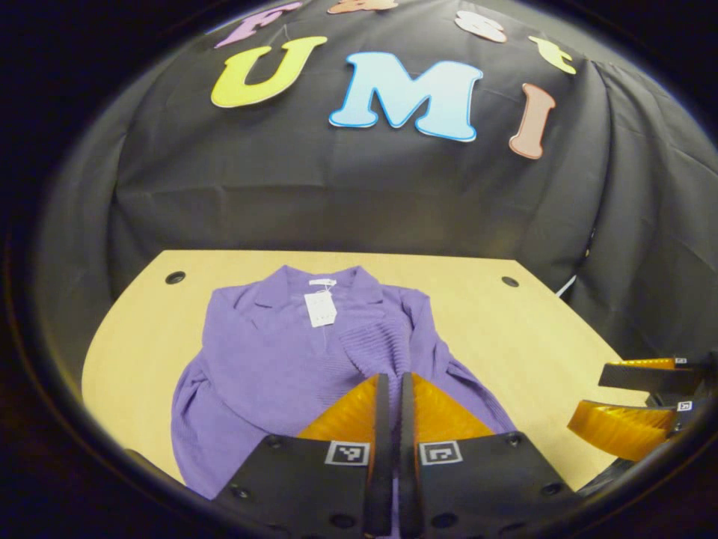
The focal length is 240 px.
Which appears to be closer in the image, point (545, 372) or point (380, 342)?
point (380, 342)

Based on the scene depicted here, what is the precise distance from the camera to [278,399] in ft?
0.793

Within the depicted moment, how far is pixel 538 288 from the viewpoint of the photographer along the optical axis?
1.947 feet

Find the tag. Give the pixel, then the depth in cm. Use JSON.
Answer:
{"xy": [318, 307], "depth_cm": 45.5}

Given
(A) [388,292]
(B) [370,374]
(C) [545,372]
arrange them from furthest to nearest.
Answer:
1. (A) [388,292]
2. (C) [545,372]
3. (B) [370,374]

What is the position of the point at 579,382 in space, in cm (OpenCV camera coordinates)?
(41.6, 25.4, 26.0)

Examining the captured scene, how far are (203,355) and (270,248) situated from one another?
478mm

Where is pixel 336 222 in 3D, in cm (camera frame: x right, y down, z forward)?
(-6.5, -14.9, 66.4)

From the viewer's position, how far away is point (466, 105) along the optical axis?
1.523 feet

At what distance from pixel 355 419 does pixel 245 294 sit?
0.438 metres

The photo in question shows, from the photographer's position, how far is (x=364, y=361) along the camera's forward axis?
0.161 m

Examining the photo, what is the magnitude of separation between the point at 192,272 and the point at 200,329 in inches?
9.65

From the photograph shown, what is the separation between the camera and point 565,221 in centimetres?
60.2

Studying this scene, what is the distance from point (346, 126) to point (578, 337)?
2.823 ft

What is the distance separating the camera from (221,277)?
1.719 feet

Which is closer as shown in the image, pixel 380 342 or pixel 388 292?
pixel 380 342

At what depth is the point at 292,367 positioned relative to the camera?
1.012ft

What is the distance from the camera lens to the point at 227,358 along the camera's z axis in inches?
11.02
